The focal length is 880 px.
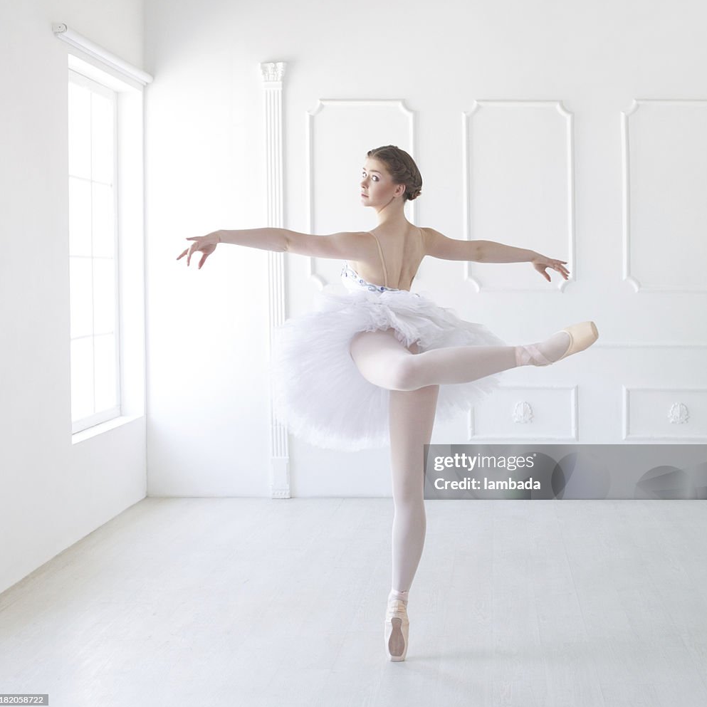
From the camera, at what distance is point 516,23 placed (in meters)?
5.01

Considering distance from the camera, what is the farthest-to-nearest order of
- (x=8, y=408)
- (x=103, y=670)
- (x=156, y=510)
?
(x=156, y=510), (x=8, y=408), (x=103, y=670)

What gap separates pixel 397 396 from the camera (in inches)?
110

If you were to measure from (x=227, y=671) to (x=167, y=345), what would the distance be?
2.79m

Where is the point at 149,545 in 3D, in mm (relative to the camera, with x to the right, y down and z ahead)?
(-972, 917, 4205)

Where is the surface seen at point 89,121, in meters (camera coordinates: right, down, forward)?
(-1.43, -1.26, 4.77)

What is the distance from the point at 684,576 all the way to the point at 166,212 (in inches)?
134

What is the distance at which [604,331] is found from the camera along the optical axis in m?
5.09

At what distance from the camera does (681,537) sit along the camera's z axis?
428 centimetres

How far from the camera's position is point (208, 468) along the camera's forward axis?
524cm

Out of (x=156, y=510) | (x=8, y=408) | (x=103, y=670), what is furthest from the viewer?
(x=156, y=510)

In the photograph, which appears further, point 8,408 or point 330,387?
point 8,408

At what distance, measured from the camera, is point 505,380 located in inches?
202

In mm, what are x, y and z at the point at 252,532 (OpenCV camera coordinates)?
(-509, 903, 4436)

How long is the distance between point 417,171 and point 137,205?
2.70 metres

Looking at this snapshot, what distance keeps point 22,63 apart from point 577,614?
3154 millimetres

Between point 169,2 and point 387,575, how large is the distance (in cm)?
351

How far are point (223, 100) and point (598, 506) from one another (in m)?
3.16

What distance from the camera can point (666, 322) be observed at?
5060mm

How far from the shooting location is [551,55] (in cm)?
501

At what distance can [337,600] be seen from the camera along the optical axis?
134 inches

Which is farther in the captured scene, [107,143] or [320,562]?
[107,143]
